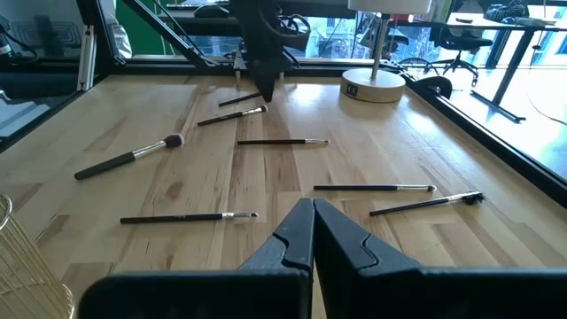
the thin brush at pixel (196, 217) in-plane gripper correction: 10.9 cm to the left, then 10.9 cm down.
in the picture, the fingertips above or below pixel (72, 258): Above.
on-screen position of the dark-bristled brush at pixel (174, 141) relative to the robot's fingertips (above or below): Above.
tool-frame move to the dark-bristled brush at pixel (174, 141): 17.9 cm to the left, then 6.6 cm down, then 30.6 cm forward.
